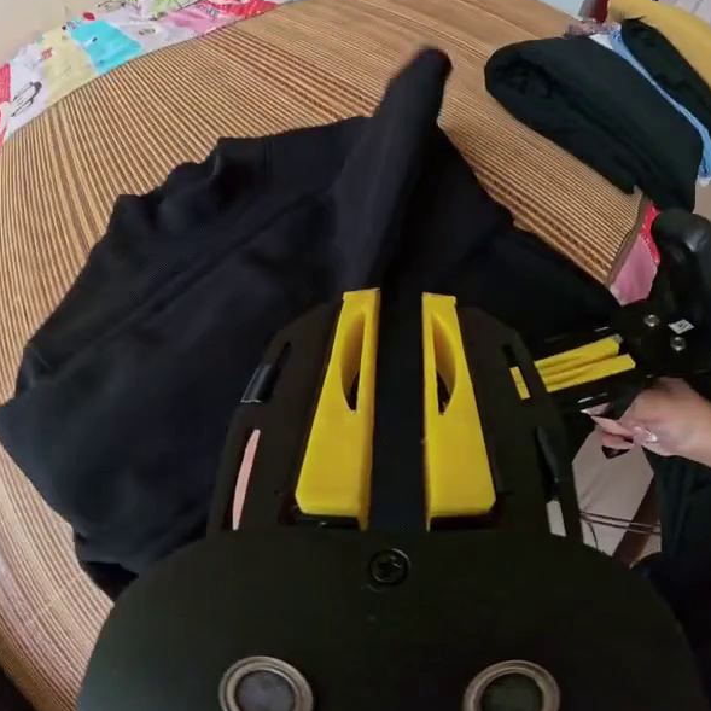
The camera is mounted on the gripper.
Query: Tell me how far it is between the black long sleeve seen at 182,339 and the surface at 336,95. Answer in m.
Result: 0.382 m.
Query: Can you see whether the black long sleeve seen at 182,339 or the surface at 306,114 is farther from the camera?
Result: The surface at 306,114.
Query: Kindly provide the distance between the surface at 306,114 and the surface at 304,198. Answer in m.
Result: 0.177 m.
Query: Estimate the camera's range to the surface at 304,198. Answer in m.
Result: 0.302 m.
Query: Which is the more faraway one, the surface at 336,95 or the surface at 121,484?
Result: The surface at 336,95.
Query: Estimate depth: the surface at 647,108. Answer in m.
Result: 0.282 m.
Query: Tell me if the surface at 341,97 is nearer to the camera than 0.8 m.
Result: Yes.
